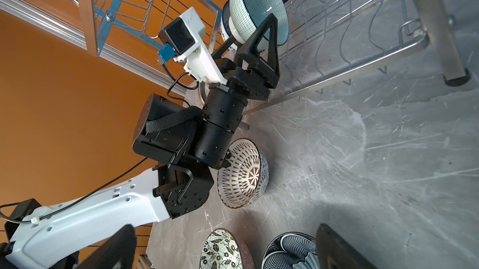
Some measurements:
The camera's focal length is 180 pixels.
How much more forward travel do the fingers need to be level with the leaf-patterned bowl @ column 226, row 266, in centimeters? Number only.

13.1

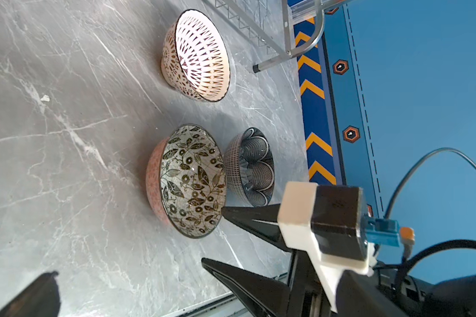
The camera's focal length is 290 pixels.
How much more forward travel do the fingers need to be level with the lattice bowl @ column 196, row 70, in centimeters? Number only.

33.7

